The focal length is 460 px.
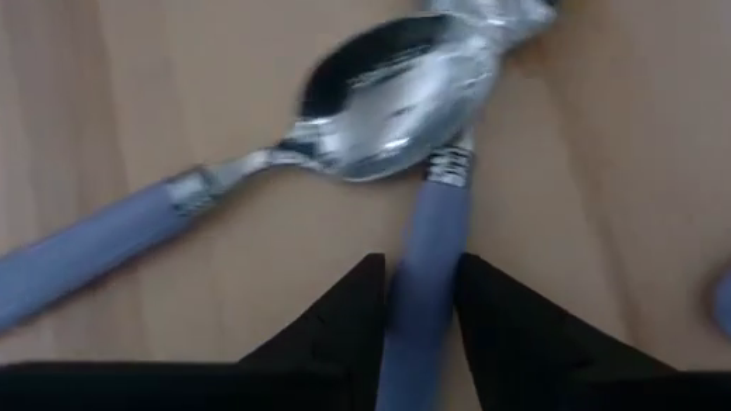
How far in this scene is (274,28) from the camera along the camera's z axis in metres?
0.108

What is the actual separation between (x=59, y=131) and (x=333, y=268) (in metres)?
0.074

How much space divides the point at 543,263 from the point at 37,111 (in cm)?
12.4

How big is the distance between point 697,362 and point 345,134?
8.8 centimetres

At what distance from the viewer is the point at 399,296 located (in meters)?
0.093

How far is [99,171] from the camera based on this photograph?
0.110m

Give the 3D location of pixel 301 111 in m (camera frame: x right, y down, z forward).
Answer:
(-0.013, -0.019, 0.095)

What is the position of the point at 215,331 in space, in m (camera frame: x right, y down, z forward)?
(-0.034, 0.028, 0.105)

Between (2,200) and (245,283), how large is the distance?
6.3 cm

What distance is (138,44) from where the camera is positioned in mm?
111

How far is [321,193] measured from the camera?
100 mm

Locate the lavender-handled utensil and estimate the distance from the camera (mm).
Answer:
(421, 297), 92 mm

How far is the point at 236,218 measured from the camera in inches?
4.04

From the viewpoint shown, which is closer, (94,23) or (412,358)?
(412,358)

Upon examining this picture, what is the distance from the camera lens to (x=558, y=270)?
98 millimetres

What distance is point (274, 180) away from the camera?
10.2 cm
